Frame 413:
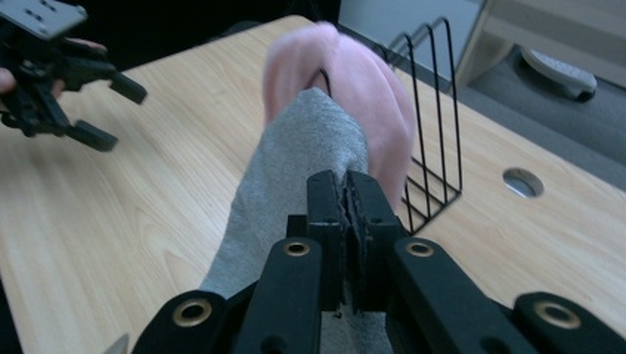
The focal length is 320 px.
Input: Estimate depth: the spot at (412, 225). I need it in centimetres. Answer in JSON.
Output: {"estimate_cm": 35.7}
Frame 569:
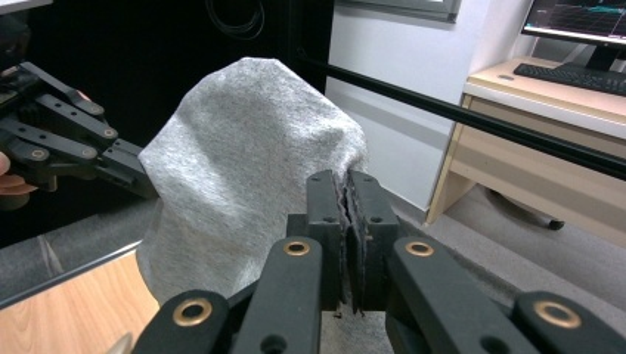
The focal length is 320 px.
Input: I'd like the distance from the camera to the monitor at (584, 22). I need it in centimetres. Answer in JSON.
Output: {"estimate_cm": 118.4}
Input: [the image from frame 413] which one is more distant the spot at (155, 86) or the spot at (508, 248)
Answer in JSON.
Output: {"estimate": "spot at (155, 86)"}
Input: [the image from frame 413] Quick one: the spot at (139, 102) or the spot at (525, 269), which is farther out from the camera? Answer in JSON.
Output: {"estimate": "spot at (139, 102)"}
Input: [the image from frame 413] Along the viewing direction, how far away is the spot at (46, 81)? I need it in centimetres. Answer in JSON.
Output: {"estimate_cm": 31.1}
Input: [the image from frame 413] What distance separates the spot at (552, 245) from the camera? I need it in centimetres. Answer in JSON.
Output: {"estimate_cm": 35.0}
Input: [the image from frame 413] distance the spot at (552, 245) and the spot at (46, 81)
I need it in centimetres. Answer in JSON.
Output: {"estimate_cm": 55.2}
